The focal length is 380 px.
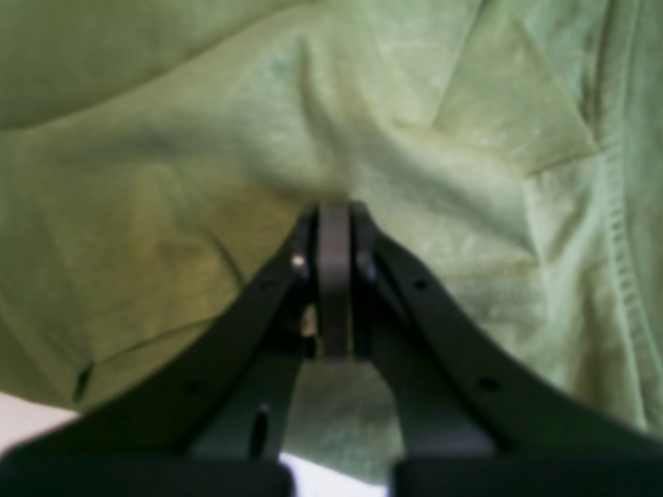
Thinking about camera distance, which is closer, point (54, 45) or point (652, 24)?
point (652, 24)

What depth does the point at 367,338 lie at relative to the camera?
0.311 feet

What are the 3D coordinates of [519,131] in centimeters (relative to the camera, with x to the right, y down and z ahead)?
(5.5, -3.4, 10.8)

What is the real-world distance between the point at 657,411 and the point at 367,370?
0.262ft

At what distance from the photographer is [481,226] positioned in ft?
0.351

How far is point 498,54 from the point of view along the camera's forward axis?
109mm

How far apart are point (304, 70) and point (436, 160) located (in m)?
0.046

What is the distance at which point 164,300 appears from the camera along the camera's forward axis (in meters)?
0.129

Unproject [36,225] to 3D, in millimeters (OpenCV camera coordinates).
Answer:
(-101, -8, 133)

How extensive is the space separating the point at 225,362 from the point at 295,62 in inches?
3.41

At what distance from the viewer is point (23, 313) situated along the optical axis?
0.440 feet

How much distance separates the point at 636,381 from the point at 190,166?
14.2 centimetres

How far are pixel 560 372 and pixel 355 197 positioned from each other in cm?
7.8

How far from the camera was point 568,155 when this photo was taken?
0.344 ft

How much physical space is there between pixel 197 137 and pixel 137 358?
0.078 meters

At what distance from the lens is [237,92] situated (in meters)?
0.111

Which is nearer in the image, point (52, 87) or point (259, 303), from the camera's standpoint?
point (259, 303)

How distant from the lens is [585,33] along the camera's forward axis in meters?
0.105

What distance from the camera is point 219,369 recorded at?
6.1cm

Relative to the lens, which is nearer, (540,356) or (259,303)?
(259,303)

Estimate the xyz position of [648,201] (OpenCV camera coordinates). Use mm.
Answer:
(88, -13, 101)
